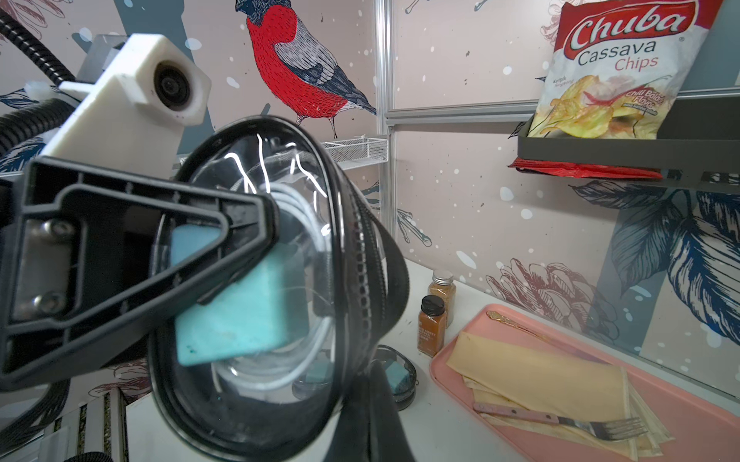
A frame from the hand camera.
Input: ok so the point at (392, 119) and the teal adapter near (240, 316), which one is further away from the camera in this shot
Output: point at (392, 119)
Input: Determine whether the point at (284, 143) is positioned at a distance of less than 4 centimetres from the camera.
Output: nope
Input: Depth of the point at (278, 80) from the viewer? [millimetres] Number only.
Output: 562
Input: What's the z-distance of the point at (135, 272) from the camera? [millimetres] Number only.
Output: 95
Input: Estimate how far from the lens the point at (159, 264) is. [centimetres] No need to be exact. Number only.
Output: 9
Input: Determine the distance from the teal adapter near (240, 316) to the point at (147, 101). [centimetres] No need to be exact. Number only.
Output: 11
